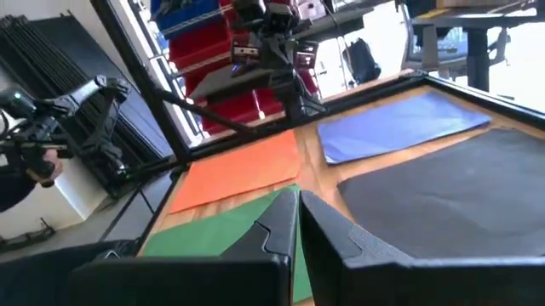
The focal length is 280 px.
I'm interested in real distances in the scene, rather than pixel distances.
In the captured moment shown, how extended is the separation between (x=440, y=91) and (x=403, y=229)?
48.1cm

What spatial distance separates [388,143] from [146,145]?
2.379 metres

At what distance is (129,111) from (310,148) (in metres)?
2.309

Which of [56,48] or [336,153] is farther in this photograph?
[56,48]

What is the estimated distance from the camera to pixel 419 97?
0.680m

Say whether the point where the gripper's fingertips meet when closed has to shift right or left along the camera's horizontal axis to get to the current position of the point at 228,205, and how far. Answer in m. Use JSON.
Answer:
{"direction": "left", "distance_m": 0.098}

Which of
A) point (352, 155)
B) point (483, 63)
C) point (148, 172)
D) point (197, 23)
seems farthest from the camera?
point (197, 23)

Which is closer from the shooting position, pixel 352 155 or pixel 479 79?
pixel 352 155

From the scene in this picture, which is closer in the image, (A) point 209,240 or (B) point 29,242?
(A) point 209,240

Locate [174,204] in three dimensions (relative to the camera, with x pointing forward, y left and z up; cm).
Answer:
(62.6, 22.2, -11.5)

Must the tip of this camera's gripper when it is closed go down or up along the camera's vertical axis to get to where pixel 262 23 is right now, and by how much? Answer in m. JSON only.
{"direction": "up", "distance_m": 0.281}

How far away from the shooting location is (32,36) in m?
2.074

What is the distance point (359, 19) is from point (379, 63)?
2.145 m

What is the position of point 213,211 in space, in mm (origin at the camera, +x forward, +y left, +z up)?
(547, 118, -114)

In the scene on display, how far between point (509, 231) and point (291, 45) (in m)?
0.441

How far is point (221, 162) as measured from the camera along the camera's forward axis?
2.412 feet

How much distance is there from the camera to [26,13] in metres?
2.163

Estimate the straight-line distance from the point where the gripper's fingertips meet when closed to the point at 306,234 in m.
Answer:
0.022

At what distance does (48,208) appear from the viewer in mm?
2162

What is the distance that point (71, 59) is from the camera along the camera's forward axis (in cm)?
223.8

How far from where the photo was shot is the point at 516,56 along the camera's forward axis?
2.014 meters

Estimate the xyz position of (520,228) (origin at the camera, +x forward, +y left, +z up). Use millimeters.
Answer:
(303, -274, -82)

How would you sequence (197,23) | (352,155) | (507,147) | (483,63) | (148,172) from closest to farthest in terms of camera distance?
(507,147), (352,155), (148,172), (483,63), (197,23)

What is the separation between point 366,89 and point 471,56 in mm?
805

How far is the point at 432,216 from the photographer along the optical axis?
14.01 inches

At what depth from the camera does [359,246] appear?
0.063 meters

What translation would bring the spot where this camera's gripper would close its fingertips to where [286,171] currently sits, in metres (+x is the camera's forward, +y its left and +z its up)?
(0.474, -0.018, -0.018)
